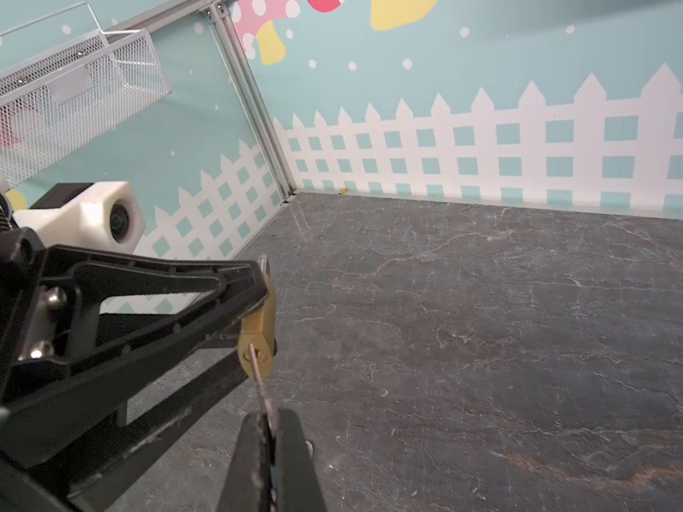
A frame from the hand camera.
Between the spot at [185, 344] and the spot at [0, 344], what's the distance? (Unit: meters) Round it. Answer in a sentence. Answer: From the spot at [185, 344] to the spot at [0, 344] it is 0.05 meters.
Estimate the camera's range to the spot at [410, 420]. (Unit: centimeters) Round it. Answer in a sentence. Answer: Seen from the camera, the spot at [410, 420] lies at a depth of 41 centimeters.
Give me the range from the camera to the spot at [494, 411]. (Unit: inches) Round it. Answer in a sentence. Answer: The distance from the camera to the spot at [494, 411] is 16 inches.
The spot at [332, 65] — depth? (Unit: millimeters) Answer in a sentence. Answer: The spot at [332, 65] lies at roughly 650 millimeters from the camera.
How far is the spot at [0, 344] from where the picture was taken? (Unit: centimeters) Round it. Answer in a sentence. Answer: The z-distance from the camera to the spot at [0, 344] is 9 centimeters.
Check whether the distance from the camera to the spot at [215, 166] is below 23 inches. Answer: no
